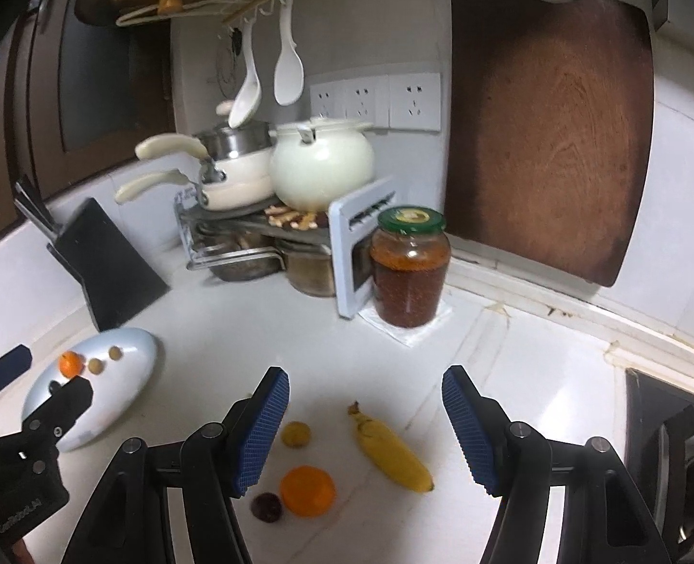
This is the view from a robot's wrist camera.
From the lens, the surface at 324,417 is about 28.3 centimetres away.
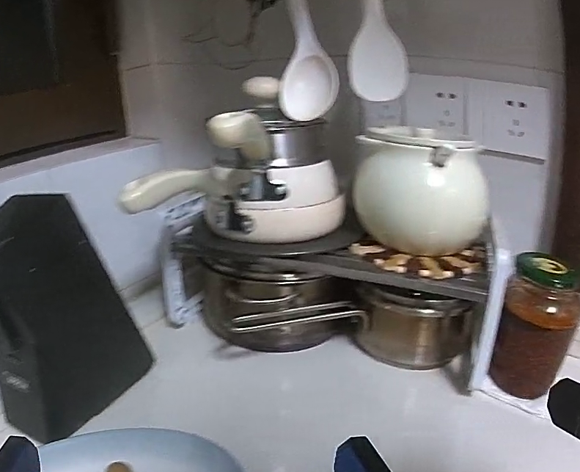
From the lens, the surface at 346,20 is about 49.2 centimetres away.
